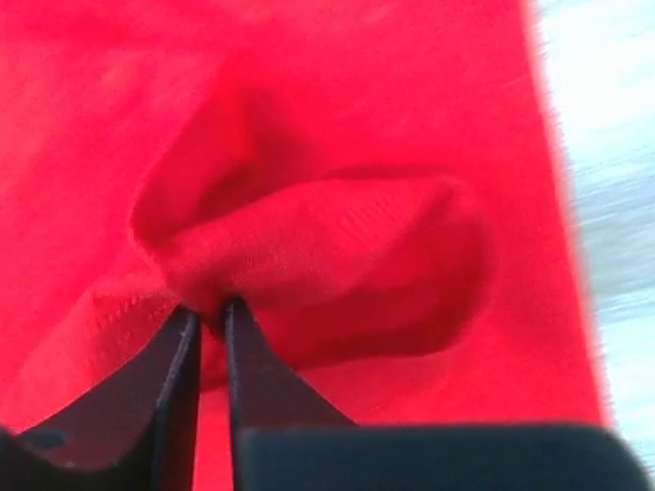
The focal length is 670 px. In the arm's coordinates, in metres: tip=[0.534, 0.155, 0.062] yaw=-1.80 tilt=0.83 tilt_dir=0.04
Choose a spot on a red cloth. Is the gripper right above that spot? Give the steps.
Red cloth: at (61, 78)
Where the gripper would land: (232, 301)
Gap right in the image ≈ -0.053 m
Gap up in the image ≈ 0.059 m
Image right, in the arm's axes = (cos(yaw), sin(yaw)) = (cos(-1.80), sin(-1.80)) = (-0.227, -0.974)
Image up, in the arm's axes = (-sin(yaw), cos(yaw)) = (0.974, -0.227)
Move = gap right × image right + gap up × image up = -0.053 × (-0.227, -0.974) + 0.059 × (0.974, -0.227) = (0.069, 0.038) m
Target = tip + move = (0.534, 0.155) + (0.069, 0.038) = (0.603, 0.193) m
Distance to move = √(0.069² + 0.038²) = 0.079 m
Lined up (within 0.02 m)? 0.079 ≥ 0.02, so no
